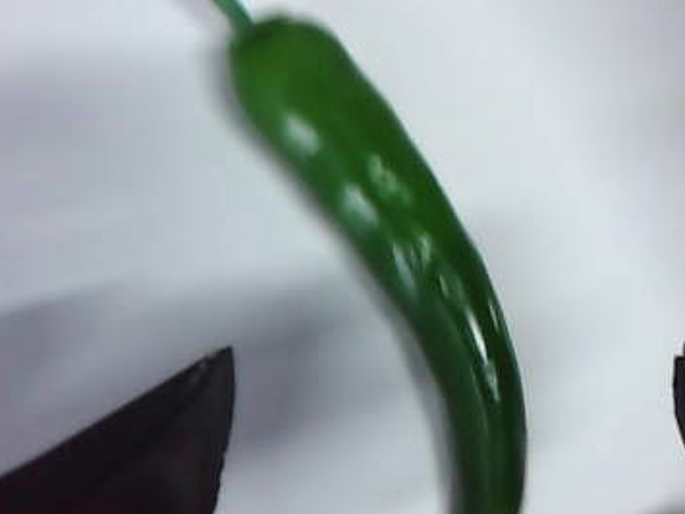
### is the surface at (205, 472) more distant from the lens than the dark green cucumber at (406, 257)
No

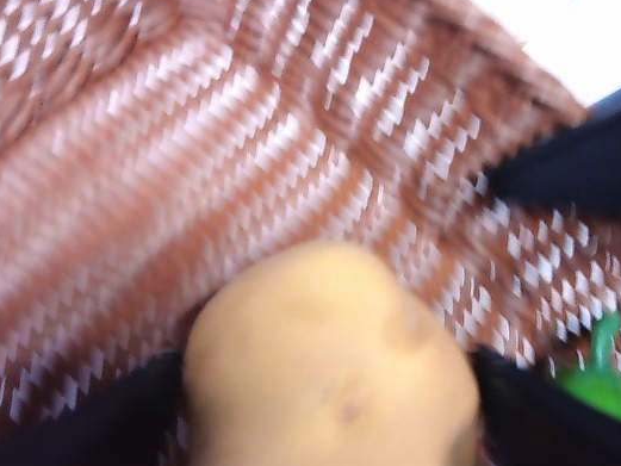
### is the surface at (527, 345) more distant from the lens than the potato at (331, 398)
Yes

